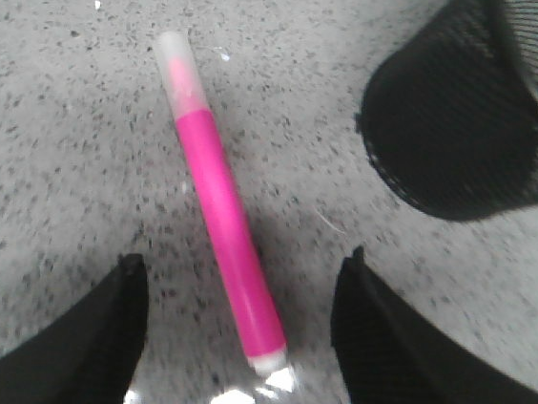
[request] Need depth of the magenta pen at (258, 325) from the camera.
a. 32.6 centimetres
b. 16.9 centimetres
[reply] b. 16.9 centimetres
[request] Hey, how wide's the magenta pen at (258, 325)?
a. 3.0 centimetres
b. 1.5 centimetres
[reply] b. 1.5 centimetres
